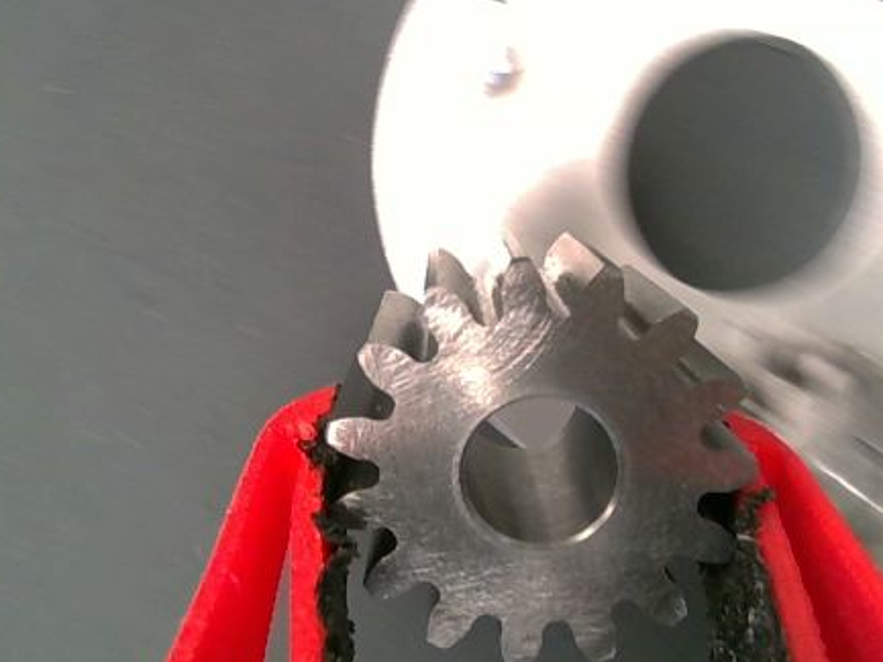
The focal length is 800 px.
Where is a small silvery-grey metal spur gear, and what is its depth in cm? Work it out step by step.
Location: (543, 534)
Edge pixels: (515, 257), (562, 619)
Span in the image = sqrt((562 - 515)^2 + (619 - 257)^2) = 365 px
Physical span: about 3.6 cm
Distance = focal length * physical span / span in the image = 800 * 3.6 / 365 = 7.9 cm
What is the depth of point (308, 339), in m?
0.157
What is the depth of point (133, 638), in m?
0.158
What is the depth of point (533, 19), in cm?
14.7
